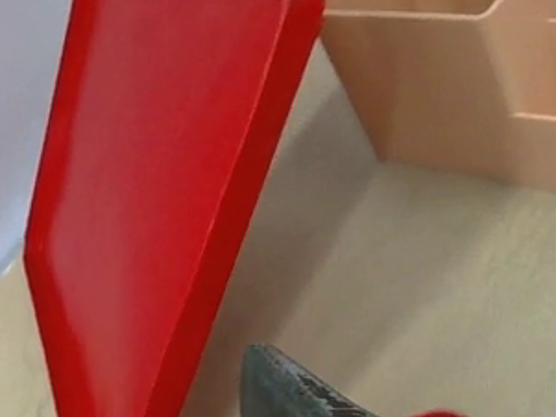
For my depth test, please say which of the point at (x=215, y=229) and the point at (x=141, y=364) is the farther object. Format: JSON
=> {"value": "point at (x=141, y=364)"}
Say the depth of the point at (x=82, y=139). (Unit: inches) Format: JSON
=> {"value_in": 15.0}
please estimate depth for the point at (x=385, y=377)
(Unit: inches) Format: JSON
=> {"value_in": 12.4}
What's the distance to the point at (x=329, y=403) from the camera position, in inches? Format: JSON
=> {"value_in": 4.5}
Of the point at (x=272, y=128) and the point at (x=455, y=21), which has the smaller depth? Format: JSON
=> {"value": "point at (x=272, y=128)"}
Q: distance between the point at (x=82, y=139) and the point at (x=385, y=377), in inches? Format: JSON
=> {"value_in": 7.1}
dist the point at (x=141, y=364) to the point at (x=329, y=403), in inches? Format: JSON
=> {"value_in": 6.2}
